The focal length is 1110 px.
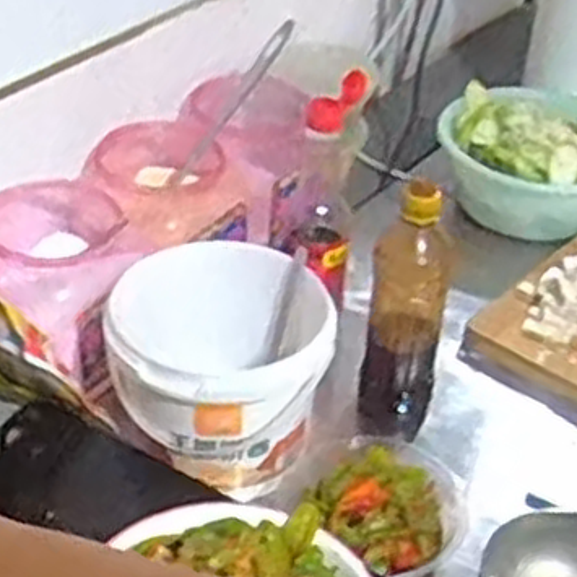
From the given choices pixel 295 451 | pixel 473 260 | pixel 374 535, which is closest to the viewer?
pixel 374 535

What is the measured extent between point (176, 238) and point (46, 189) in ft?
0.389

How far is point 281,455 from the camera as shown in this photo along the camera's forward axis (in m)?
0.869

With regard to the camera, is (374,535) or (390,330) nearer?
(374,535)

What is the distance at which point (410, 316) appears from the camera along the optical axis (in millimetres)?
889

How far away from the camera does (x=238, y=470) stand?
0.851 m

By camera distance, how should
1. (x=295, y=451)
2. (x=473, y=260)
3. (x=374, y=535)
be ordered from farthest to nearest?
(x=473, y=260) > (x=295, y=451) > (x=374, y=535)

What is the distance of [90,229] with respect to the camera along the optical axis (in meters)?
1.008

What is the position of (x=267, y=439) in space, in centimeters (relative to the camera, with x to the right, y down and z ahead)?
(-1.6, 11.4, 83.4)

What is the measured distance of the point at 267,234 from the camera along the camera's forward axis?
106.9 centimetres

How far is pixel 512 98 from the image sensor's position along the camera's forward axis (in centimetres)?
119.7

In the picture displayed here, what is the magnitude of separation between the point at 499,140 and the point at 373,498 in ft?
1.683

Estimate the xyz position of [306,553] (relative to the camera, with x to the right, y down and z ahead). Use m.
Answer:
(0.011, 0.167, 0.690)

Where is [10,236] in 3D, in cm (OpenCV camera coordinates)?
(-25.1, -4.6, 101.7)

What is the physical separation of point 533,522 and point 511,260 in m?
0.455

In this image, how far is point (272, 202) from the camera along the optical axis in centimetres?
105.8

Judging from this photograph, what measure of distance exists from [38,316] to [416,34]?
65.1cm

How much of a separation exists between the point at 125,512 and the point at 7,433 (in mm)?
159

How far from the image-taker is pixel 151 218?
96.7 cm

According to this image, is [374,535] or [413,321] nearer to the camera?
[374,535]

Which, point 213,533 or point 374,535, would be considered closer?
point 213,533

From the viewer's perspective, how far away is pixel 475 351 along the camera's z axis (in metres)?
1.006

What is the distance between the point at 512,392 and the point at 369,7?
55.0 cm
